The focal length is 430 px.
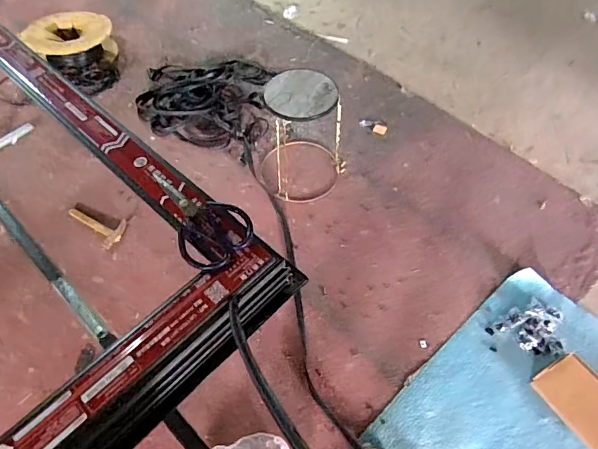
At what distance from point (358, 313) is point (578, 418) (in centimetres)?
78.5

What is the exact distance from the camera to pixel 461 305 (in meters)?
1.66

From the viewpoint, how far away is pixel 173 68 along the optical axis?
248.4 cm

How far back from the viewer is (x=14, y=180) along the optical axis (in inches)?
84.98

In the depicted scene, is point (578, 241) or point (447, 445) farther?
point (578, 241)

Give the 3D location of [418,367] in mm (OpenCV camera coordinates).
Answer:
(429, 513, 1534)

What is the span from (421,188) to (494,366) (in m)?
0.85

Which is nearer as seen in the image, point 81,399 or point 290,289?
point 81,399

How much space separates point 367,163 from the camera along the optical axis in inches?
84.19

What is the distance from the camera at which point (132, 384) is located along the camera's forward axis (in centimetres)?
52.3

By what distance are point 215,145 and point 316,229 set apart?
714 millimetres

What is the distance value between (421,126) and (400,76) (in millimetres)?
572

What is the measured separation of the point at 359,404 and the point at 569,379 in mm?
718

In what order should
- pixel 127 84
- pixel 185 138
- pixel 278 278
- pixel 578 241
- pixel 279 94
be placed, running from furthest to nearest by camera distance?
pixel 127 84 → pixel 185 138 → pixel 578 241 → pixel 279 94 → pixel 278 278

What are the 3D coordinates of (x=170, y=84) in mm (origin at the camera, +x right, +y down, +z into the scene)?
(-713, -776, 2371)

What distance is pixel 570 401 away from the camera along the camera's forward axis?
141.7 centimetres

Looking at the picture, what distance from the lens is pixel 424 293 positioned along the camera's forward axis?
1678mm

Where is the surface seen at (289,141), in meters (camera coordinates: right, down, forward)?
(-0.049, -0.430, 2.218)

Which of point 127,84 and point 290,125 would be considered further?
point 127,84

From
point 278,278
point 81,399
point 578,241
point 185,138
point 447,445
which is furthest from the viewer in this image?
point 185,138

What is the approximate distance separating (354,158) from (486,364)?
3.488ft

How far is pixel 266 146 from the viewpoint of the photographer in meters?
2.17

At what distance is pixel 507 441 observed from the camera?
1.41 metres
